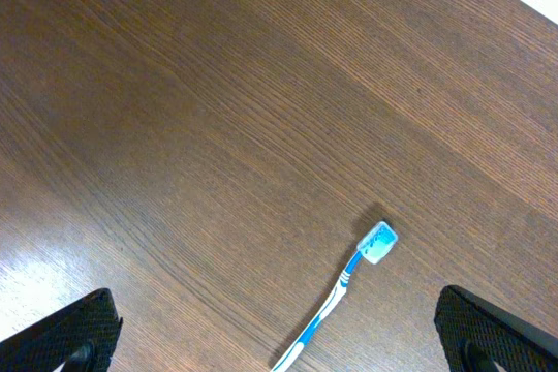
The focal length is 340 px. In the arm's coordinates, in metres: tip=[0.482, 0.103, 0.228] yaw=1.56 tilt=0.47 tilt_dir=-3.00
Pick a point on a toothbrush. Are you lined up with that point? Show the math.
Toothbrush: pixel (375, 244)
Spot straight below the gripper: (297, 222)
Gap right in the picture ≈ 0.073 m
Gap up in the picture ≈ -0.017 m
Picture right, in the arm's axes = (cos(yaw), sin(yaw)) = (cos(1.56), sin(1.56)) = (0.011, 1.000)
Picture up, in the arm's axes = (-sin(yaw), cos(yaw)) = (-1.000, 0.011)
Move = gap right · picture right + gap up · picture up = 0.073 · (0.011, 1.000) + (-0.017) · (-1.000, 0.011) = (0.018, 0.073) m
New position = tip + move = (0.482, 0.103) + (0.018, 0.073) = (0.500, 0.176) m
Length of the move = √(0.018² + 0.073²) = 0.075 m
Lined up (within 0.02 m)? 0.075 ≥ 0.02, so no
